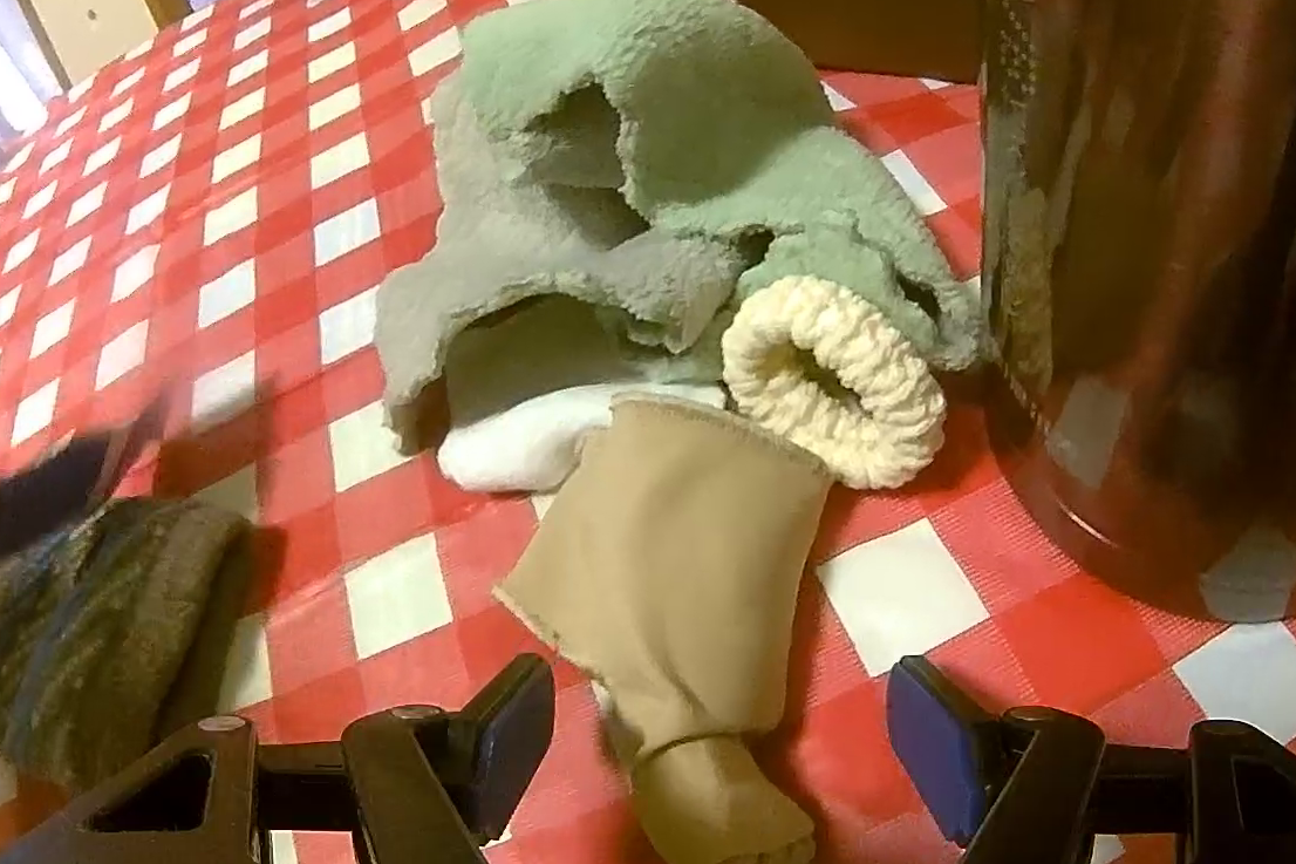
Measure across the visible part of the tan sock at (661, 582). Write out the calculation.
Physical size ≈ 8.3 cm
Endpoints: (649, 838), (670, 401)
Size in the image = √((670 - 649)² + (838 - 401)²) = 438 px
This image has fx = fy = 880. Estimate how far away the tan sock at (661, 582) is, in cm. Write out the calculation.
Distance from the camera = focal length × physical size / size in the image = 880 × 8.3 / 438 = 16.7 cm
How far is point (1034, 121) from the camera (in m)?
0.107
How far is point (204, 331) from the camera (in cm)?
28.8
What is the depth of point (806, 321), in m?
0.175
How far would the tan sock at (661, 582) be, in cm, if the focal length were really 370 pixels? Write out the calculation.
Distance from the camera = focal length × physical size / size in the image = 370 × 8.3 / 438 = 7.0 cm
